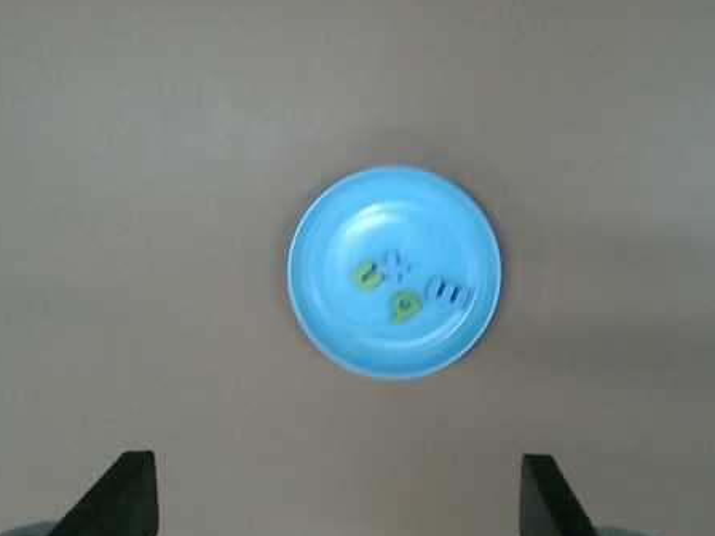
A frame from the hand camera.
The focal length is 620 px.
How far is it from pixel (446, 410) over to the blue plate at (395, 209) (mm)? roughly 206 mm
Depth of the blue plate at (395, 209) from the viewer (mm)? It's 590 mm away.
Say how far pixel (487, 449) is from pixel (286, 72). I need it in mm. It comes to 418 mm.
